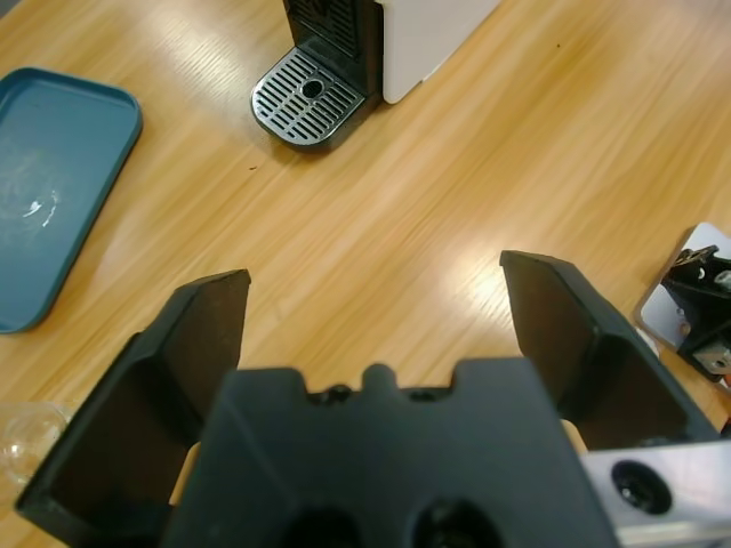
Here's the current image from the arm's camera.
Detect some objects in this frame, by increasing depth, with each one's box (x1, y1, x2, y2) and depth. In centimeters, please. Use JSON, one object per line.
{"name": "clear glass cup", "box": [0, 402, 71, 506], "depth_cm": 26.2}
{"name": "black coffee machine", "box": [251, 0, 384, 152], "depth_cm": 29.1}
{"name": "blue tray", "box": [0, 68, 142, 333], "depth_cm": 31.0}

